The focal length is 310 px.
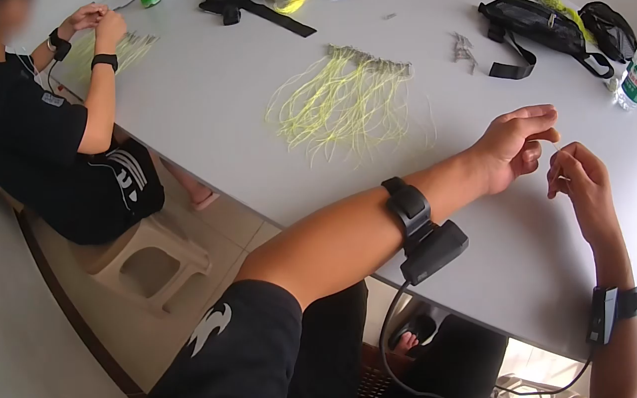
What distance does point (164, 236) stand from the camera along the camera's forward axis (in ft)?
3.044

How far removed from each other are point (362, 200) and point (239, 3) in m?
0.603

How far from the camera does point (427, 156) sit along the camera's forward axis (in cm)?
38.7

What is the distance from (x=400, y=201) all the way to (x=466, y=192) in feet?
0.274

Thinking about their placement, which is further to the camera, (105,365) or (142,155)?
(105,365)

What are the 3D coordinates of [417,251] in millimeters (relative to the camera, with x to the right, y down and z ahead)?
(94, 52, 281)

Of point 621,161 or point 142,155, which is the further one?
point 142,155

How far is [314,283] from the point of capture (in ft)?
0.892

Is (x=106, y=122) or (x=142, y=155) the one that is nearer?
(x=106, y=122)

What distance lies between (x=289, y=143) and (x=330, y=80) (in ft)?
0.445

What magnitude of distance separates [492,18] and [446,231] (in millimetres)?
550

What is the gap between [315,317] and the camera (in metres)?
0.407

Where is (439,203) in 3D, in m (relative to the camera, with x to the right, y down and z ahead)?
(0.124, 0.006, 0.299)

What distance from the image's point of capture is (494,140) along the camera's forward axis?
29.3 centimetres

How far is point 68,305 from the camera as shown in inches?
44.45

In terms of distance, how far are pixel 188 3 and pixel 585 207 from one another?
0.959m

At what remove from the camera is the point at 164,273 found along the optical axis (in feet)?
3.453

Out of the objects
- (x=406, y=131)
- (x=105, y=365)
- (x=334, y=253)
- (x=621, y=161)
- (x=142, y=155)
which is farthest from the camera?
(x=105, y=365)

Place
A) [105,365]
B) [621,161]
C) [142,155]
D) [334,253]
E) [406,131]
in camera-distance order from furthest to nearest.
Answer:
[105,365]
[142,155]
[621,161]
[406,131]
[334,253]

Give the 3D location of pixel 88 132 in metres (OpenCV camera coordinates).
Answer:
(-0.395, -0.104, 0.406)

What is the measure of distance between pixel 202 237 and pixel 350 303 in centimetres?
86.6

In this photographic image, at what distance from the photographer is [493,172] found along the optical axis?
301 mm

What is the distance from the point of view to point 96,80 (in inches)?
16.98
